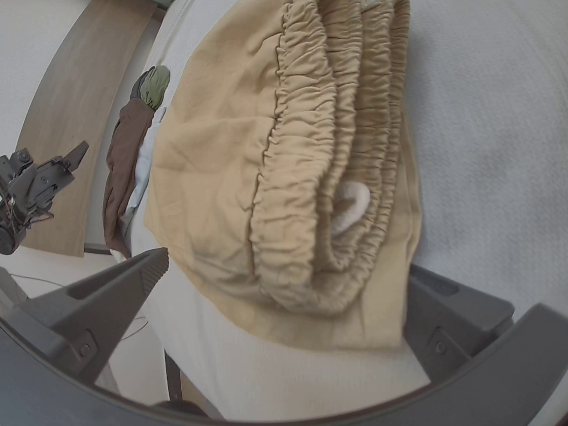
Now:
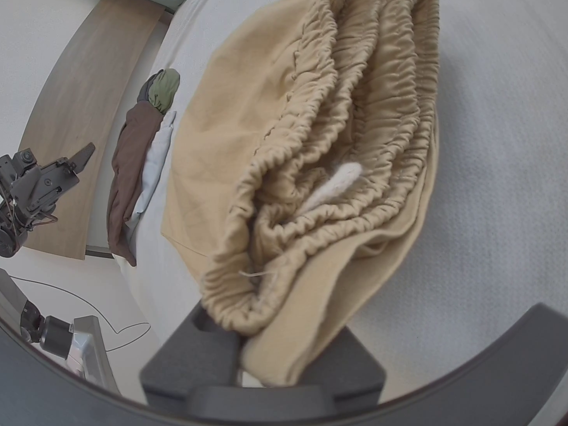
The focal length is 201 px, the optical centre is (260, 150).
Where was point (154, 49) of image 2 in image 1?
[147, 47]
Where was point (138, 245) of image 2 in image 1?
[132, 239]
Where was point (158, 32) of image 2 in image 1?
[150, 29]
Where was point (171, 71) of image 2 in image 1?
[162, 68]
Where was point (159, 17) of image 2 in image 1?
[152, 14]
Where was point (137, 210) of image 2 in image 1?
[131, 205]
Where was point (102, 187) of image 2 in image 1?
[98, 184]
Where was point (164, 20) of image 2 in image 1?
[157, 17]
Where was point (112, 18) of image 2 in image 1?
[105, 16]
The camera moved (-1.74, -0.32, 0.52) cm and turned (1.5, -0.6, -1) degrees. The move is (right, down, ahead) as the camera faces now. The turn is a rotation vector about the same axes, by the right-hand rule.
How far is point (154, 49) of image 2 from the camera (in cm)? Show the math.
Same point in image 1: (147, 47)
Lens distortion: too large to triangulate
Depth ~ 102.4 cm
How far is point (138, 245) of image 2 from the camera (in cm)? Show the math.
Same point in image 1: (132, 239)
Lens distortion: too large to triangulate
Depth ~ 35.8 cm
